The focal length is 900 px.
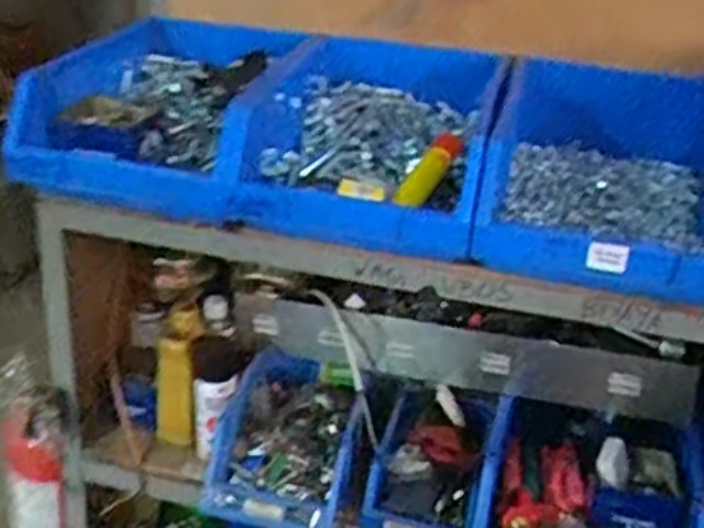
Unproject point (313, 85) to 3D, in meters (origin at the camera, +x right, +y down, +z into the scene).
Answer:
(-0.058, -0.268, 1.352)

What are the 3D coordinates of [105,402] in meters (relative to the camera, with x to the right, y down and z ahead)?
(-0.399, 0.225, 1.436)

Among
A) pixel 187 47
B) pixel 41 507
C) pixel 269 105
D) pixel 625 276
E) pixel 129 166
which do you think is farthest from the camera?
pixel 41 507

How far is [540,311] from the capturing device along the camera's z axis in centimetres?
113.6

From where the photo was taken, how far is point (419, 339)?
1372 mm

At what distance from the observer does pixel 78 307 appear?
137.0 cm

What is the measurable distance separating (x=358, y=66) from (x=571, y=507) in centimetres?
73.5

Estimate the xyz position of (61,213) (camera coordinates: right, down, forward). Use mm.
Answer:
(-411, -72, 1254)

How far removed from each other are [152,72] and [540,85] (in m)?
0.60

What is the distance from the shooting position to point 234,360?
57.52 inches

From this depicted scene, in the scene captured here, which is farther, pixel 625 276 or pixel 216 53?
pixel 216 53

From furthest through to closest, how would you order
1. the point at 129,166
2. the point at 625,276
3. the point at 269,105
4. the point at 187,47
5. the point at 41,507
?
the point at 41,507 > the point at 187,47 > the point at 269,105 > the point at 129,166 > the point at 625,276

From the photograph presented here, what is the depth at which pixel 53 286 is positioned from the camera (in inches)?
52.71

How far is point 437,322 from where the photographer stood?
134.7 cm

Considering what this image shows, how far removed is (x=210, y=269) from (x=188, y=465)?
0.32 metres

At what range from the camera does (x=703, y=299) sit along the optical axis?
39.60 inches

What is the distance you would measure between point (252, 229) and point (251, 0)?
45.7 centimetres

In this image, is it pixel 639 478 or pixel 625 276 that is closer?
pixel 625 276

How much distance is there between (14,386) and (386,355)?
2.062 ft

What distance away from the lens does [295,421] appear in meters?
1.46

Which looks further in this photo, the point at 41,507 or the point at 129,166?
the point at 41,507

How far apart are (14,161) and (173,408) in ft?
1.56

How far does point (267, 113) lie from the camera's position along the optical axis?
1.22 meters
